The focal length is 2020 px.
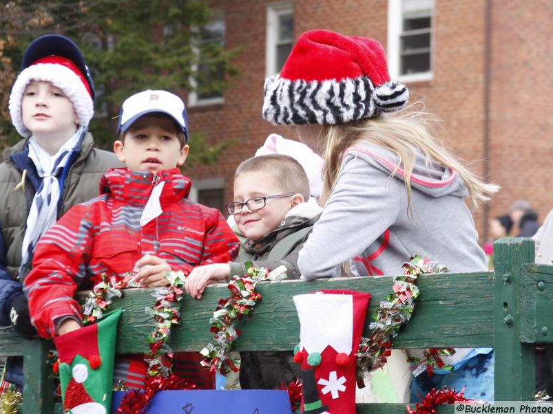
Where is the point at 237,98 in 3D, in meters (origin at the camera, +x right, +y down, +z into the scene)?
(-0.80, -2.20, 40.97)

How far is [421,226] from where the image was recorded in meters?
6.58

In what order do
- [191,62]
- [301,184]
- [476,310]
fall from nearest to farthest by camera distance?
1. [476,310]
2. [301,184]
3. [191,62]

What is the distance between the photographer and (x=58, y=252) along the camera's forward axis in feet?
24.0

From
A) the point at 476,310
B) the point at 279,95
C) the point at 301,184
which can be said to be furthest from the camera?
the point at 301,184

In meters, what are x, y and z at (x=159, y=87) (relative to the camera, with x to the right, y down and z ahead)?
(-1.97, -2.01, 33.96)

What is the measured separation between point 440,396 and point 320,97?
1467 millimetres

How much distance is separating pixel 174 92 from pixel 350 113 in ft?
97.9

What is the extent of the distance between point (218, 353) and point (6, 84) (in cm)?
2427

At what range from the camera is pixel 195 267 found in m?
7.20

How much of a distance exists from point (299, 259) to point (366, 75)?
0.91m

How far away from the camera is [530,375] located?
18.1 ft

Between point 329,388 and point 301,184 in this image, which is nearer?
point 329,388

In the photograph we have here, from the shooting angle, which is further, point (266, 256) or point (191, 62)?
point (191, 62)

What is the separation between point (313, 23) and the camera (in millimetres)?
39876

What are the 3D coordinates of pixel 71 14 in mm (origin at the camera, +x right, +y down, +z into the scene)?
(-3206, -3018, 31569)

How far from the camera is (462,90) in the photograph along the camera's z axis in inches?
1432

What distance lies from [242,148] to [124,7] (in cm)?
682

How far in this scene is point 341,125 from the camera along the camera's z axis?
698 centimetres

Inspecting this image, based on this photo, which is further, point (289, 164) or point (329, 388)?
point (289, 164)

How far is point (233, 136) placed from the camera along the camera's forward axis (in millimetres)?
41032

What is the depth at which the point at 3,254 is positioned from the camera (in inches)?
322

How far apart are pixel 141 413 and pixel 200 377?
1.80 ft
